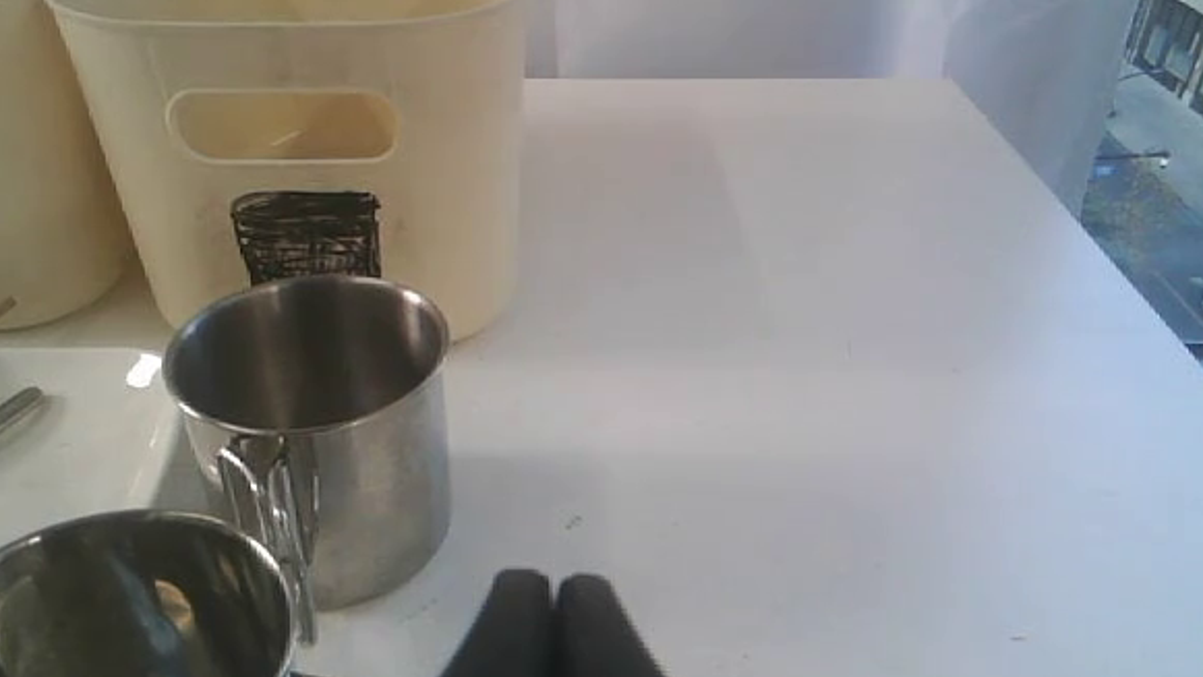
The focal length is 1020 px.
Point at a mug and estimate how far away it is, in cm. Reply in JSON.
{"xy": [303, 384], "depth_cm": 38.8}
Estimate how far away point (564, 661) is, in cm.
9.5
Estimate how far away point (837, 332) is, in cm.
48.7
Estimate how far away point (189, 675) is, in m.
0.302
